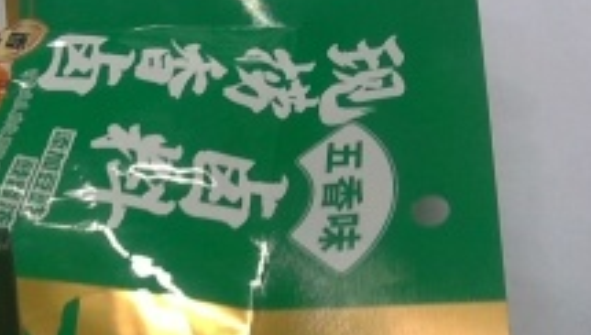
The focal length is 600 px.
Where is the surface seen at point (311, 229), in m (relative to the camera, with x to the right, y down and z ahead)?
(0.004, 0.014, 0.137)

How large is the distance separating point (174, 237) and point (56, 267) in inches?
1.08

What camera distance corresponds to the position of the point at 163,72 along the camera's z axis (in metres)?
0.164

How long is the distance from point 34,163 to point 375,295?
0.296ft

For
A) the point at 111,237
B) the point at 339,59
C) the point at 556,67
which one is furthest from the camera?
the point at 556,67

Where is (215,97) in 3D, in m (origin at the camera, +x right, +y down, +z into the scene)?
(-0.021, -0.018, 0.159)

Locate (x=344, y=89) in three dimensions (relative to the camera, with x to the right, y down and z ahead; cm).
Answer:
(1.2, -2.0, 15.8)

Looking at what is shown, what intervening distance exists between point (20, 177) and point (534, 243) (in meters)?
0.130

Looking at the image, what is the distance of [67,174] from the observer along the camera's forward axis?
145 mm

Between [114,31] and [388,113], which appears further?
[114,31]

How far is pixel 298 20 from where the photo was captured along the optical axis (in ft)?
0.585

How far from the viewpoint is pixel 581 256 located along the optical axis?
0.496ft

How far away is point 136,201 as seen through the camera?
0.141 m

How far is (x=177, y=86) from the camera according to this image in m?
0.161

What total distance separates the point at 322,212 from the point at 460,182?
0.101 ft

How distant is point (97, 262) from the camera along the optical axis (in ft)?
0.432

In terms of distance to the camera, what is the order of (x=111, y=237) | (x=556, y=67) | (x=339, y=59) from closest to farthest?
1. (x=111, y=237)
2. (x=339, y=59)
3. (x=556, y=67)

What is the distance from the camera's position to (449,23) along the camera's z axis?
0.160 m

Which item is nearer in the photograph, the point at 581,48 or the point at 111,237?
the point at 111,237

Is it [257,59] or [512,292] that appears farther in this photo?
[257,59]

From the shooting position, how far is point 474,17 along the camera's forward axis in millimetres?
159

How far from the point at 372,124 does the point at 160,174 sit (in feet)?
0.174
